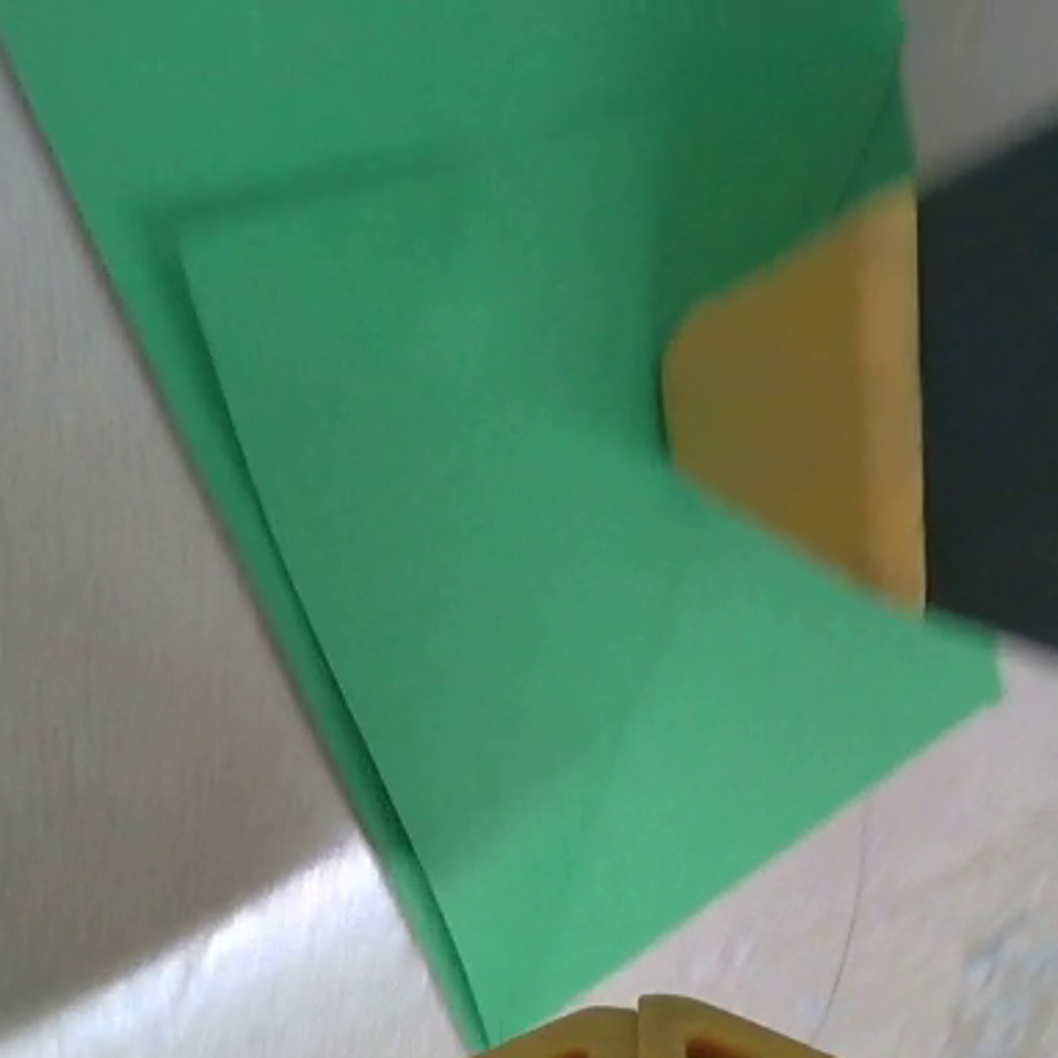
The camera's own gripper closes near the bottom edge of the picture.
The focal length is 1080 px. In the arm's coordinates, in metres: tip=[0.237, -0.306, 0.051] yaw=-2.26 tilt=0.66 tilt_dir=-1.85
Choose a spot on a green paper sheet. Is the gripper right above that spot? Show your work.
Green paper sheet: at (407, 236)
Where the gripper would land: (447, 902)
Error right in the picture ≈ -0.002 m
Error up in the picture ≈ 0.071 m
Picture right, in the arm's axes = (cos(yaw), sin(yaw)) = (cos(-2.26), sin(-2.26)) = (-0.636, -0.772)
Picture up, in the arm's axes = (-sin(yaw), cos(yaw)) = (0.772, -0.636)
Move = error right × picture right + error up × picture up = -0.002 × (-0.636, -0.772) + 0.071 × (0.772, -0.636) = (0.056, -0.044) m
New position = tip + move = (0.237, -0.306) + (0.056, -0.044) = (0.293, -0.350) m
Distance to move = √(0.056² + (-0.044)²) = 0.071 m
Lined up (within 0.02 m)? 0.071 ≥ 0.02, so no
